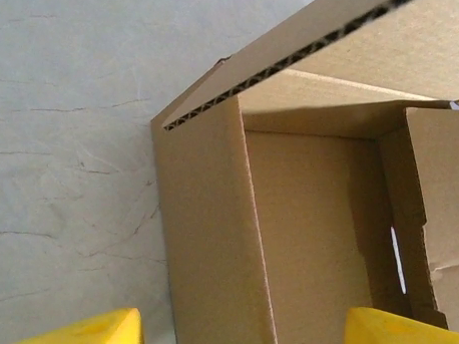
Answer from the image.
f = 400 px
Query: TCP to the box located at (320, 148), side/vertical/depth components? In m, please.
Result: Right 0.039 m, then up 0.001 m, then forward 0.114 m
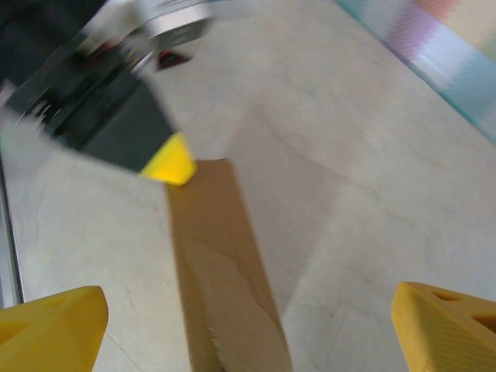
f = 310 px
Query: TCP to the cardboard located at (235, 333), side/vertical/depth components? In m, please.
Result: Left 0.007 m, then down 0.068 m, then forward 0.042 m
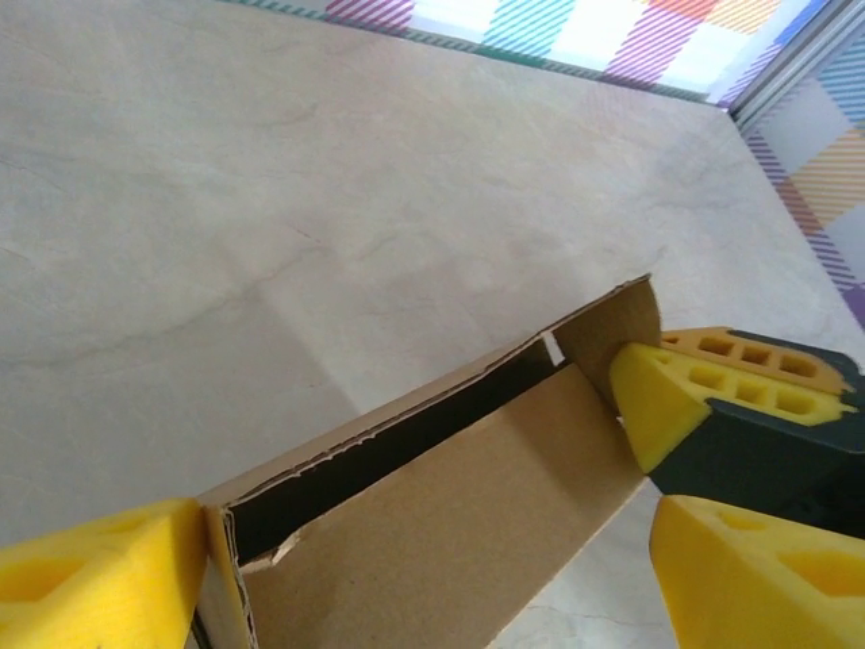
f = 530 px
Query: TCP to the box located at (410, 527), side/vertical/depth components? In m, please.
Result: Left 0.005 m, then down 0.036 m, then forward 0.034 m
